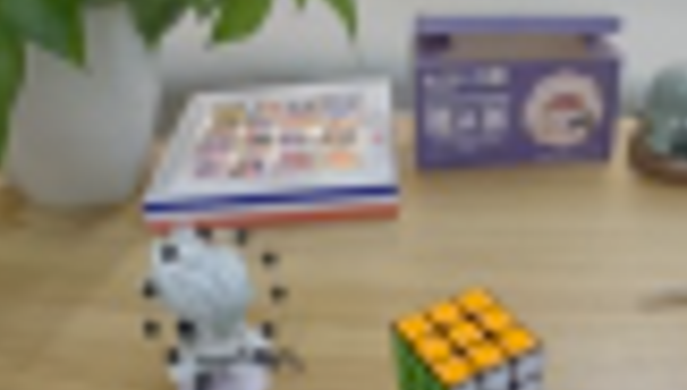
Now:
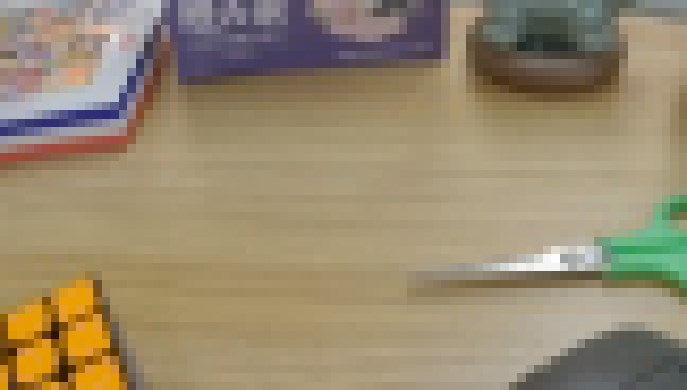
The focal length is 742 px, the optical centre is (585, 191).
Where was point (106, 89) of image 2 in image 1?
[378, 171]
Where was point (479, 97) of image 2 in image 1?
[639, 185]
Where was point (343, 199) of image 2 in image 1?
[576, 252]
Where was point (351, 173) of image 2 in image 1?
[576, 236]
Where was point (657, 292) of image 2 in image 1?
out of view
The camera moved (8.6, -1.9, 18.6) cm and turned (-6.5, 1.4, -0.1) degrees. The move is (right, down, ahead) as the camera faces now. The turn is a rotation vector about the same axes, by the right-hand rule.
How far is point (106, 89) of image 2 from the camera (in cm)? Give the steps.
Same point in image 1: (378, 171)
Lens distortion: too large to triangulate
Depth by eye ≈ 32.4 cm
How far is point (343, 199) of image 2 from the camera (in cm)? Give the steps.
Same point in image 1: (576, 252)
Lens distortion: too large to triangulate
Depth by eye ≈ 31.0 cm
